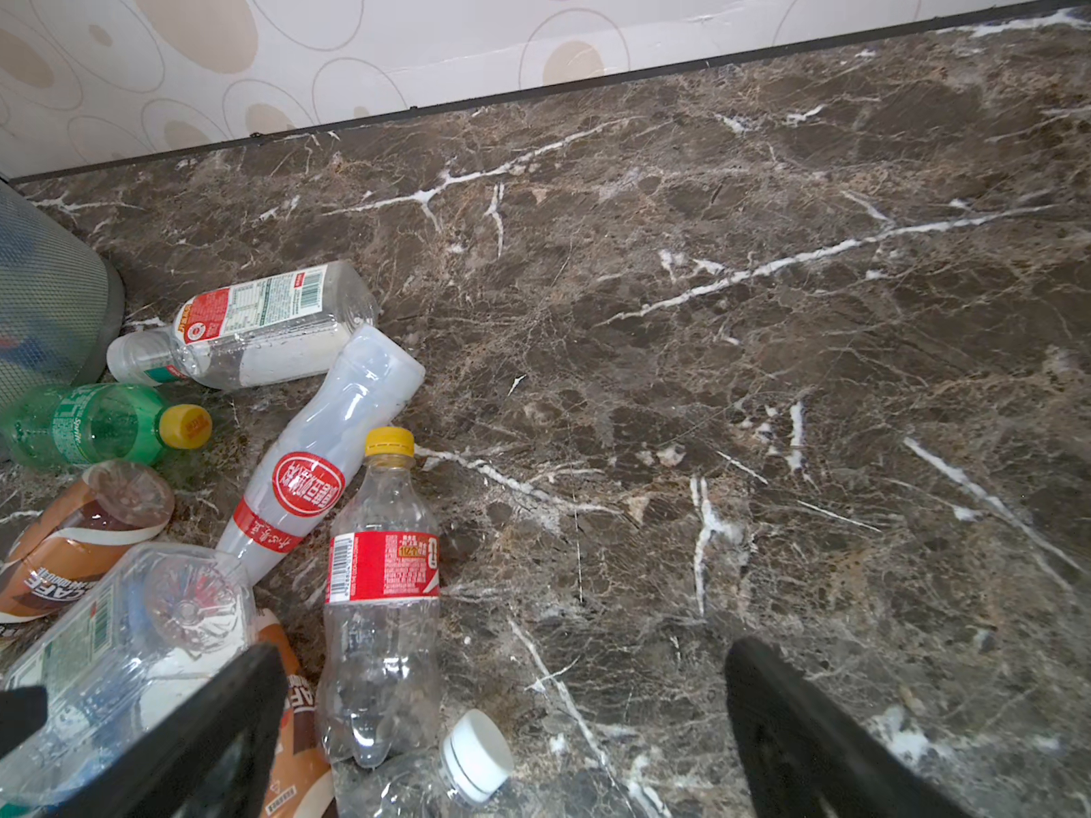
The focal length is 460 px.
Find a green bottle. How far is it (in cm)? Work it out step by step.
Position in the image: (98, 421)
Edges: (0, 430), (210, 419)
Apparent size = sqrt((210 - 0)**2 + (430 - 419)**2) = 210 px
Real size ~ 15.9 cm
Distance from the camera = focal length * real size / apparent size = 460 * 15.9 / 210 = 34.8 cm
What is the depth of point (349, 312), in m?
0.317
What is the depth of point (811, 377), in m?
0.277
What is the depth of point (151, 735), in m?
0.069
